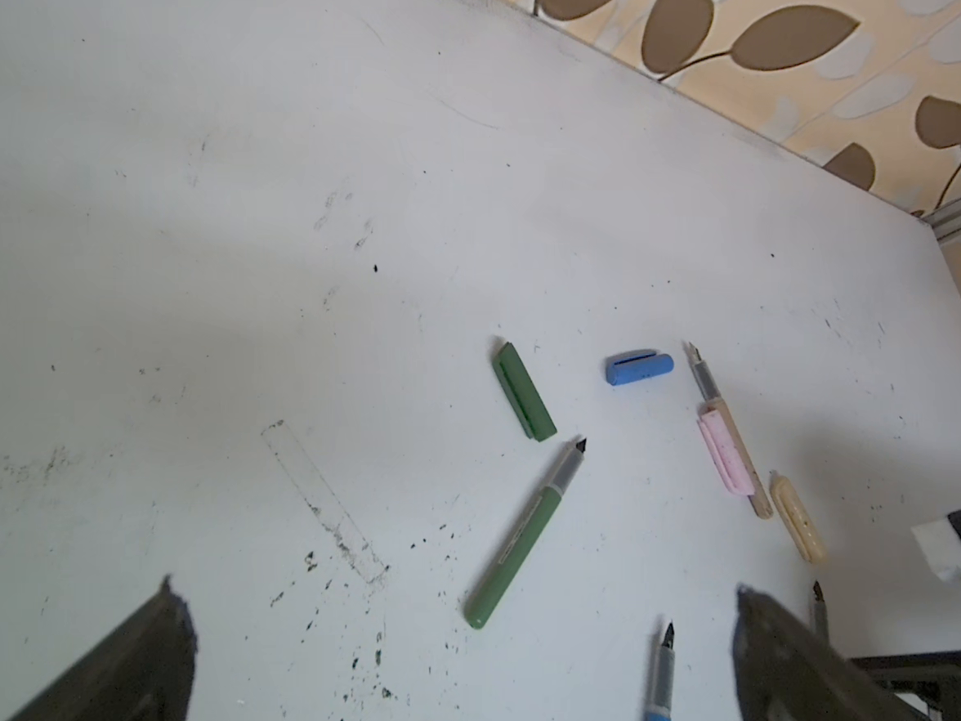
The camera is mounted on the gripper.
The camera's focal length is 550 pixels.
Horizontally in the frame, is the pink cap at [724, 452] to the right or left of the hand?
Right.
Image-frame direction for moving the tan pen at [703, 381] into line with the gripper: left or right?
Left.
If the camera-carrying gripper advances 540 millimeters, do the fingertips travel past the point even with the pink cap at [724, 452]?
Yes.
